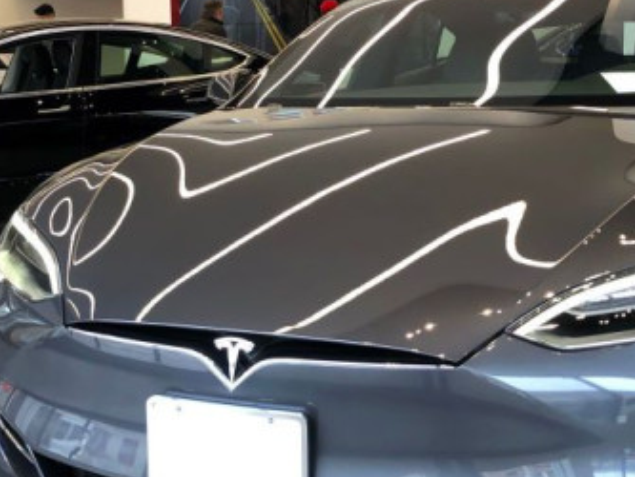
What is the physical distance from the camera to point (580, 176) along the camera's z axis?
175 cm

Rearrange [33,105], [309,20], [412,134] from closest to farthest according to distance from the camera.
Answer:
[412,134] < [33,105] < [309,20]

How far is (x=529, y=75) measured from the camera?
7.62ft

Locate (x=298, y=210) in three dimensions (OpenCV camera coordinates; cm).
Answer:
(-3, -5, 177)

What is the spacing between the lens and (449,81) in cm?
241

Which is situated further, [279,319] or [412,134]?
[412,134]

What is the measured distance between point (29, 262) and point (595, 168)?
3.26ft

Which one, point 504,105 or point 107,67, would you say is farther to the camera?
point 107,67

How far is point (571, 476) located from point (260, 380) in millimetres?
431

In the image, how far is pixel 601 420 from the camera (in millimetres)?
1428

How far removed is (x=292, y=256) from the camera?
1641mm

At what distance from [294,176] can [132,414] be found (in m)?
0.55

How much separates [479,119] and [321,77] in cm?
63

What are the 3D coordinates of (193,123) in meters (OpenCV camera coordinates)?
(-0.29, -0.27, 2.42)

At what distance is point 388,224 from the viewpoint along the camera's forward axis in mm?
1683

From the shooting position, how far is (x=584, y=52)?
2.34 metres

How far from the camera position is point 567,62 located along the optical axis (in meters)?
2.33

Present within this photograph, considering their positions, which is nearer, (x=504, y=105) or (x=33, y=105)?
(x=504, y=105)

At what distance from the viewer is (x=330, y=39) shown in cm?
277

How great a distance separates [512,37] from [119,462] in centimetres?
137

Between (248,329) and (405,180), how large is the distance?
0.45 m

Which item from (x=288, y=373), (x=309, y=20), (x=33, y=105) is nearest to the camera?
(x=288, y=373)

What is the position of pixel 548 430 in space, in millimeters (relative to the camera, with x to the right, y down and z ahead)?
(302, 250, 1426)
